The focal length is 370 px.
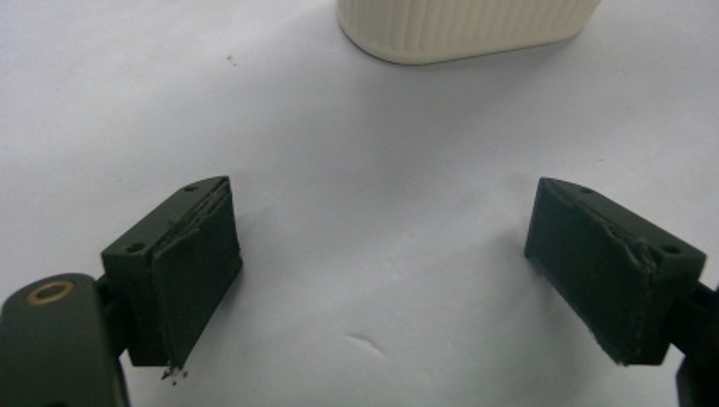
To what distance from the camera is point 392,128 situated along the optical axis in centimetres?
12.0

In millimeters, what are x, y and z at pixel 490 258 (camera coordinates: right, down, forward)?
(37, 15, 103)

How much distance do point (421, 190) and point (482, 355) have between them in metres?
0.05

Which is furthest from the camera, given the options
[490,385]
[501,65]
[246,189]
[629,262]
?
[501,65]

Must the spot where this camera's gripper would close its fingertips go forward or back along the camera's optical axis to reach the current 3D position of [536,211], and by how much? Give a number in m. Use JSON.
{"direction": "back", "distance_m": 0.022}

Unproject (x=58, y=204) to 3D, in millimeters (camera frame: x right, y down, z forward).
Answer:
(-88, 0, 107)

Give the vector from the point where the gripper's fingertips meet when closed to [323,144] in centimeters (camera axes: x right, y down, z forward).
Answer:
(-2.1, -2.1, 0.5)

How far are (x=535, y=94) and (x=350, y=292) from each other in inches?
3.65

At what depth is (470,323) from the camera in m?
0.10

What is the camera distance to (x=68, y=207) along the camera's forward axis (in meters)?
0.11

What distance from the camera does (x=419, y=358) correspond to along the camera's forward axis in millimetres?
92

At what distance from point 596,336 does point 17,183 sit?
15.7 cm

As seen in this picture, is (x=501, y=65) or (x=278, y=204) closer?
(x=278, y=204)

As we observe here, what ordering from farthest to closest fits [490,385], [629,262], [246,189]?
[246,189] → [490,385] → [629,262]

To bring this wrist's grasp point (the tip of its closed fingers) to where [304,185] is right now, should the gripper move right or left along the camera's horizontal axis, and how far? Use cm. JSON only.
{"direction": "left", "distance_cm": 2.6}

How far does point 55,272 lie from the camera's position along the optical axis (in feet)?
0.33

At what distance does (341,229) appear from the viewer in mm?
105

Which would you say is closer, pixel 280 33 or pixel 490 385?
pixel 490 385

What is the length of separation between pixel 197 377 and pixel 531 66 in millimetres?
143

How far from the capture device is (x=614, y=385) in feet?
0.29

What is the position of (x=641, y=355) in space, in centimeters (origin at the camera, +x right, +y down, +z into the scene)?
(5.0, 2.7, 6.5)

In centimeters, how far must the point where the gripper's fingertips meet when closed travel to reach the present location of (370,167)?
1.5

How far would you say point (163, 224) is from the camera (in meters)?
0.07

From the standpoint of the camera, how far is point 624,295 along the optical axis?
2.53 inches

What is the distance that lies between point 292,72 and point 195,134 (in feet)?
0.13

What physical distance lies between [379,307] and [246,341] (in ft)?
0.11

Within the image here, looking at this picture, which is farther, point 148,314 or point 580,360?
point 580,360
